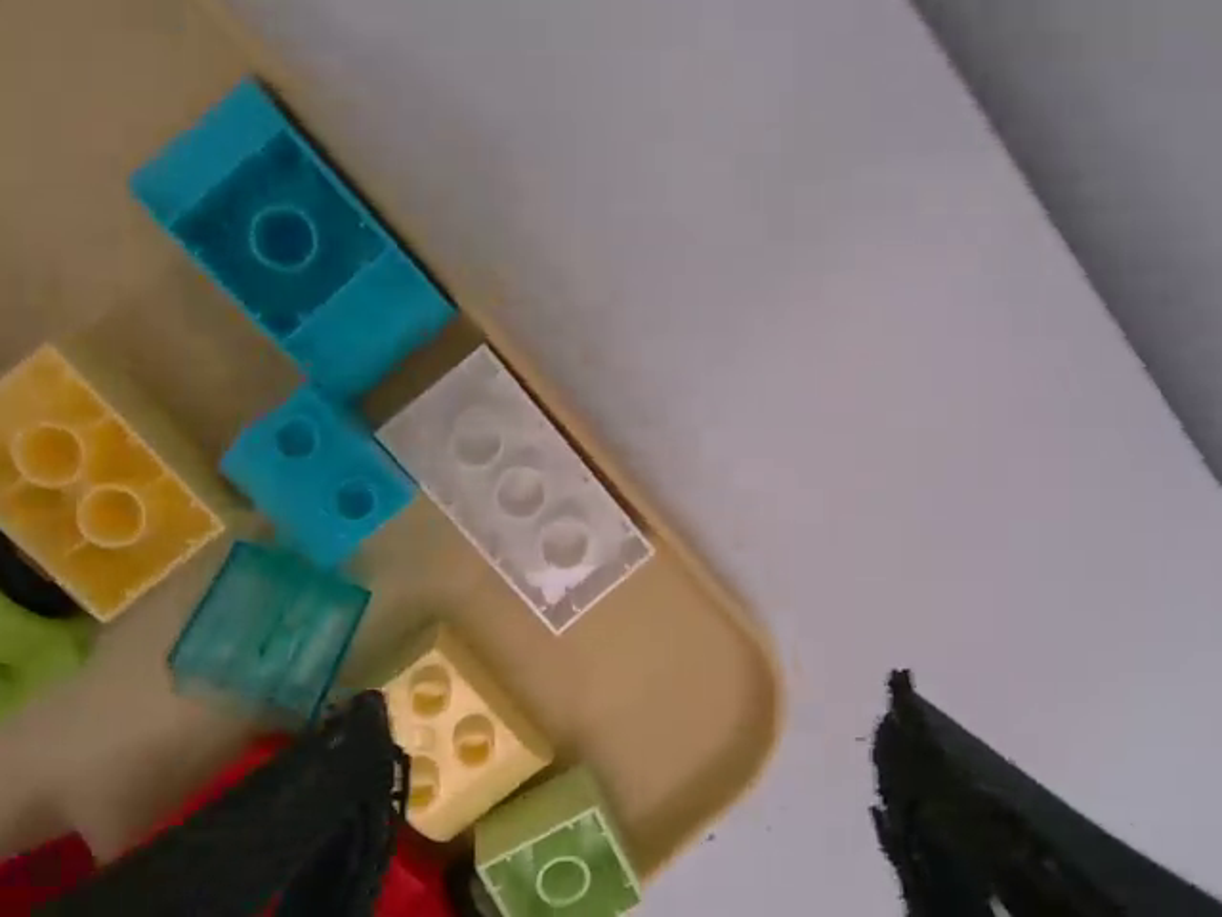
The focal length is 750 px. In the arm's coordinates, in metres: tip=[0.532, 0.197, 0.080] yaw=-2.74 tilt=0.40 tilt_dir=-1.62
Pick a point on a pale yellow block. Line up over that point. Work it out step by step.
Pale yellow block: pixel (459, 734)
Going straight down, the gripper lands at: (564, 573)
Offset right in the picture ≈ -0.026 m
Offset up in the picture ≈ -0.037 m
Picture right, in the arm's axes = (cos(yaw), sin(yaw)) = (cos(-2.74), sin(-2.74)) = (-0.920, -0.391)
Picture up, in the arm's axes = (-sin(yaw), cos(yaw)) = (0.391, -0.920)
Move = offset right × picture right + offset up × picture up = -0.026 × (-0.920, -0.391) + (-0.037) × (0.391, -0.920) = (0.009, 0.044) m
New position = tip + move = (0.532, 0.197) + (0.009, 0.044) = (0.541, 0.241) m
Distance to move = √(0.009² + 0.044²) = 0.045 m
Lined up before the move (within 0.02 m)? 0.045 ≥ 0.02, so no
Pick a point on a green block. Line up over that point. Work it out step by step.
Green block: pixel (560, 853)
Going straight down, the gripper lands at: (564, 573)
Offset right in the picture ≈ -0.003 m
Offset up in the picture ≈ -0.068 m
Picture right, in the arm's axes = (cos(yaw), sin(yaw)) = (cos(-2.74), sin(-2.74)) = (-0.920, -0.391)
Picture up, in the arm's axes = (-sin(yaw), cos(yaw)) = (0.391, -0.920)
Move = offset right × picture right + offset up × picture up = -0.003 × (-0.920, -0.391) + (-0.068) × (0.391, -0.920) = (-0.024, 0.064) m
New position = tip + move = (0.532, 0.197) + (-0.024, 0.064) = (0.508, 0.261) m
Distance to move = √((-0.024)² + 0.064²) = 0.068 m
Lined up before the move (within 0.02 m)? 0.068 ≥ 0.02, so no
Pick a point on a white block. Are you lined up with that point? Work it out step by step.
White block: pixel (512, 491)
Going straight down, the gripper lands at: (564, 573)
Offset right in the picture ≈ -0.012 m
Offset up in the picture ≈ 0.020 m
Picture right, in the arm's axes = (cos(yaw), sin(yaw)) = (cos(-2.74), sin(-2.74)) = (-0.920, -0.391)
Picture up, in the arm's axes = (-sin(yaw), cos(yaw)) = (0.391, -0.920)
Move = offset right × picture right + offset up × picture up = -0.012 × (-0.920, -0.391) + 0.020 × (0.391, -0.920) = (0.019, -0.014) m
New position = tip + move = (0.532, 0.197) + (0.019, -0.014) = (0.551, 0.183) m
Distance to move = √(0.019² + (-0.014)²) = 0.024 m
Lined up (within 0.02 m)? 0.024 ≥ 0.02, so no
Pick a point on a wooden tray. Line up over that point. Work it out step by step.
Wooden tray: pixel (736, 767)
Going straight down, the gripper lands at: (564, 573)
Offset right in the picture ≈ 0.048 m
Offset up in the picture ≈ -0.061 m
Picture right, in the arm's axes = (cos(yaw), sin(yaw)) = (cos(-2.74), sin(-2.74)) = (-0.920, -0.391)
Picture up, in the arm's axes = (-sin(yaw), cos(yaw)) = (0.391, -0.920)
Move = offset right × picture right + offset up × picture up = 0.048 × (-0.920, -0.391) + (-0.061) × (0.391, -0.920) = (-0.068, 0.037) m
New position = tip + move = (0.532, 0.197) + (-0.068, 0.037) = (0.464, 0.234) m
Distance to move = √((-0.068)² + 0.037²) = 0.077 m
Lined up before the move (within 0.02 m)? 0.077 ≥ 0.02, so no
